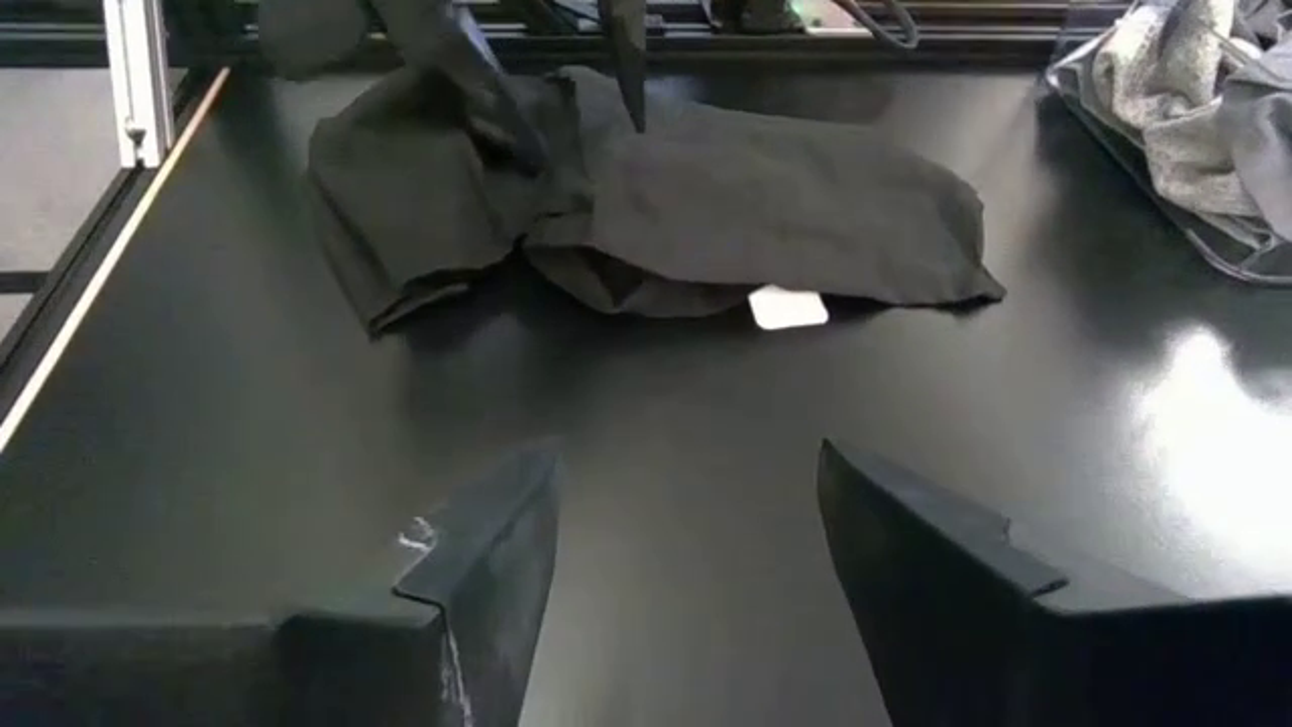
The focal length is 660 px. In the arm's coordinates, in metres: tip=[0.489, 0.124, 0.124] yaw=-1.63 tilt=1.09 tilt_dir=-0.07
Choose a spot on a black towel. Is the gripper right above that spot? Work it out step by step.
Black towel: at (667, 202)
Spot straight below the gripper: (669, 685)
Gap right in the picture ~ 0.001 m
Gap up in the picture ~ 0.183 m
Picture right, in the arm's axes = (cos(yaw), sin(yaw)) = (cos(-1.63), sin(-1.63)) = (-0.059, -0.998)
Picture up, in the arm's axes = (-sin(yaw), cos(yaw)) = (0.998, -0.059)
Move = gap right * picture right + gap up * picture up = 0.001 * (-0.059, -0.998) + 0.183 * (0.998, -0.059) = (0.183, -0.012) m
New position = tip + move = (0.489, 0.124) + (0.183, -0.012) = (0.672, 0.112) m
Length of the move = sqrt(0.183**2 + (-0.012)**2) = 0.183 m
Lined up (within 0.02 m)? 0.183 >= 0.02, so no
